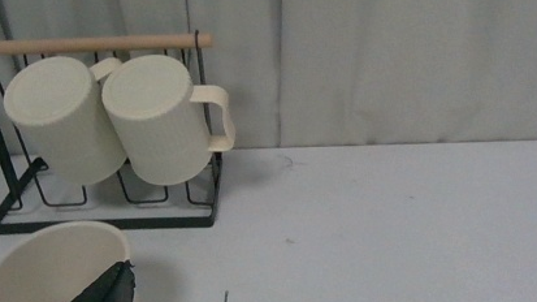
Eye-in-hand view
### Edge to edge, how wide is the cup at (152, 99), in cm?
about 9.6 centimeters

